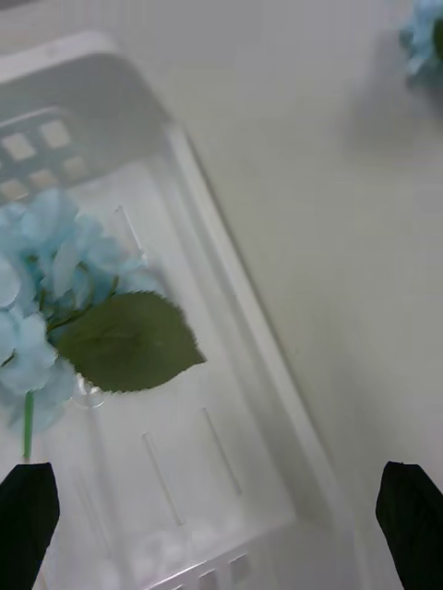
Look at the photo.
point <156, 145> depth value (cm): 30
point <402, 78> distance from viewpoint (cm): 35
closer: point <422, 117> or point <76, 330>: point <76, 330>
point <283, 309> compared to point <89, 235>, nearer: point <89, 235>
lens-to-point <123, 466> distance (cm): 28
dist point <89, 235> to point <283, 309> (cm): 17
